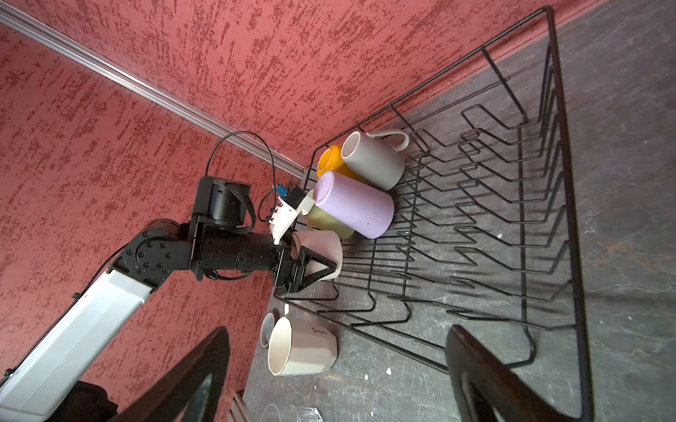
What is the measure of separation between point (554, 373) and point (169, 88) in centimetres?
95.6

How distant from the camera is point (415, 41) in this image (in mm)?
417

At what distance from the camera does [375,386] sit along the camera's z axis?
0.365 metres

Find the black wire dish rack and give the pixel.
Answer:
(564,146)

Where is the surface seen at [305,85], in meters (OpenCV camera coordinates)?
(-0.068, -0.266, 0.565)

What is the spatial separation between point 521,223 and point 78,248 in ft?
2.962

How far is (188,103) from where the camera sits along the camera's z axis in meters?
0.740

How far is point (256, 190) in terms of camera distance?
861 mm

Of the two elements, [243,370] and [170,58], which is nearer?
[170,58]

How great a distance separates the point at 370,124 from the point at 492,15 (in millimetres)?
321

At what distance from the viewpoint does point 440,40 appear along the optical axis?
406 mm

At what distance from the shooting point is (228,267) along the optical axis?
1.115ft

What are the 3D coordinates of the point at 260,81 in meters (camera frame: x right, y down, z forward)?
(-0.180, -0.285, 0.581)

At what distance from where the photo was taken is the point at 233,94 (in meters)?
0.652

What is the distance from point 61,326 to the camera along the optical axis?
268mm

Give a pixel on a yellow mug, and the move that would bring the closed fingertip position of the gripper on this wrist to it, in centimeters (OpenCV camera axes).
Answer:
[331,160], offset (-0.3, -13.4, 38.2)

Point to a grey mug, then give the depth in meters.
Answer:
(377, 160), 0.413 meters

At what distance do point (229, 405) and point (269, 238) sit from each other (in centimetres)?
66.2

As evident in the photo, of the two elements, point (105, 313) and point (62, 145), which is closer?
point (105, 313)

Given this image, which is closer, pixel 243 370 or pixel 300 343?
pixel 300 343
